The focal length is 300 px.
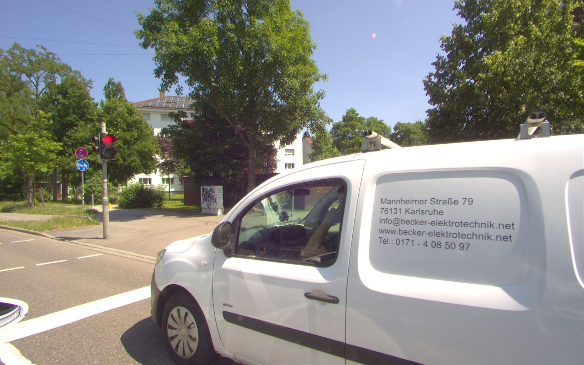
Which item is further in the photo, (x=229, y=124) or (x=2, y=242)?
(x=229, y=124)

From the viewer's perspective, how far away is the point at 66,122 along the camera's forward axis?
32666mm

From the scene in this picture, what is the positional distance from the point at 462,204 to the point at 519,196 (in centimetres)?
24

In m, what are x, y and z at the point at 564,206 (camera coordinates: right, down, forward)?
(1.18, 0.08, 1.30)

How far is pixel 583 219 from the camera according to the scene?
49.1 inches

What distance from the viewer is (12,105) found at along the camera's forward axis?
83.5 ft

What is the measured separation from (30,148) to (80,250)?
49.2 feet

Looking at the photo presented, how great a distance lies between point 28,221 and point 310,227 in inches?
578

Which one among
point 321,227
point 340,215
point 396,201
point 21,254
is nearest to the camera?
point 396,201

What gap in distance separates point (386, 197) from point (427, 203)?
8.4 inches

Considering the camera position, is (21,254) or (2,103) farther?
(2,103)

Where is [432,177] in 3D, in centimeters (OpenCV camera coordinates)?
(77, -5, 164)

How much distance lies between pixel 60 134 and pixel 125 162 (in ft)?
35.8

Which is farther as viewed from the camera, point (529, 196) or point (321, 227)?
point (321, 227)

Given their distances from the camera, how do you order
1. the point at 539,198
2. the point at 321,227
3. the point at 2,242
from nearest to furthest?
1. the point at 539,198
2. the point at 321,227
3. the point at 2,242

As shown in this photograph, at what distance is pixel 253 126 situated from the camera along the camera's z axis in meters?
15.9

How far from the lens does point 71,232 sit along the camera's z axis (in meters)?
10.0

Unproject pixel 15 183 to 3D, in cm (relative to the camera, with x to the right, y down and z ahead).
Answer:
(-3086, -50, 3326)

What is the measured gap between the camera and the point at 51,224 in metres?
10.7

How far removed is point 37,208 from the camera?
688 inches

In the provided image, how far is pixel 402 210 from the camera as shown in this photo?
1.59 meters

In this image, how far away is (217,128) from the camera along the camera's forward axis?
15.6m

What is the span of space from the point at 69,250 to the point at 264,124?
10600mm
